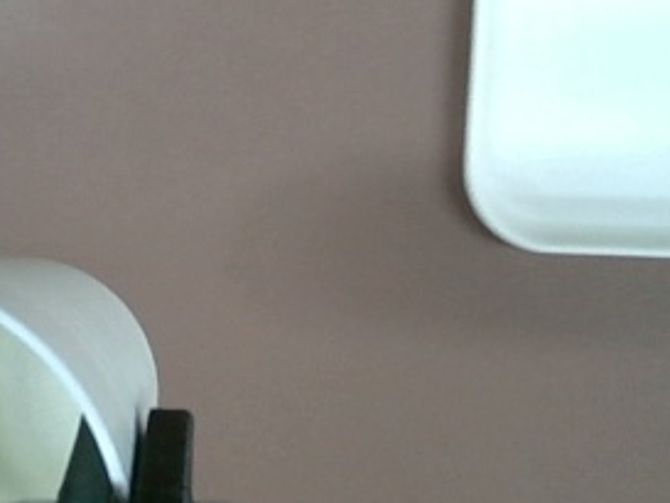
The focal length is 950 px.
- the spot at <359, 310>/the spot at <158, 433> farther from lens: spot at <359, 310>
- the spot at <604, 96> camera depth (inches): 14.7
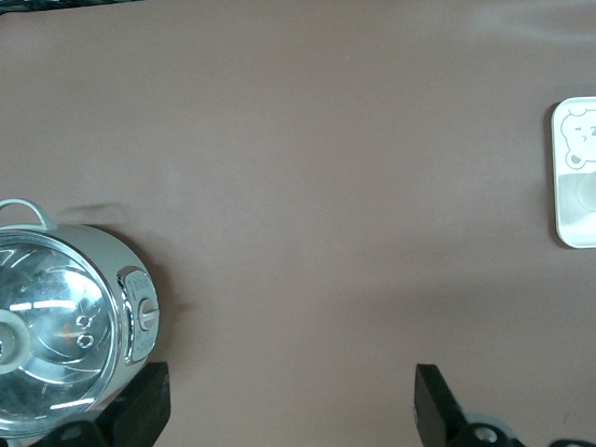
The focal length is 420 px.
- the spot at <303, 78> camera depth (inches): 24.2
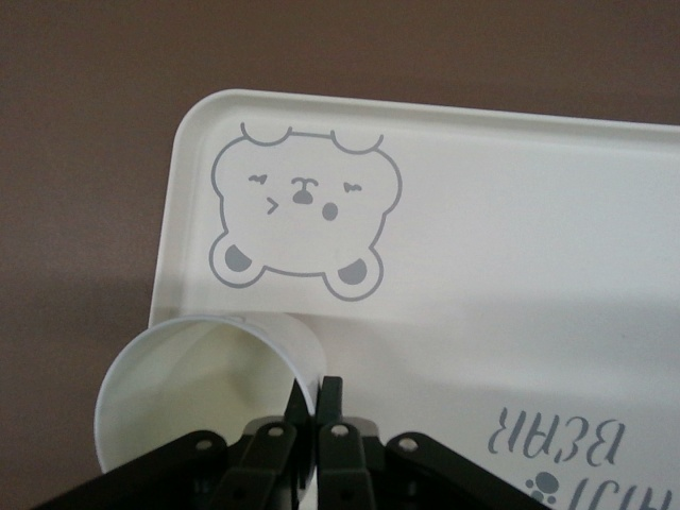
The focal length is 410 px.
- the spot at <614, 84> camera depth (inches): 8.6
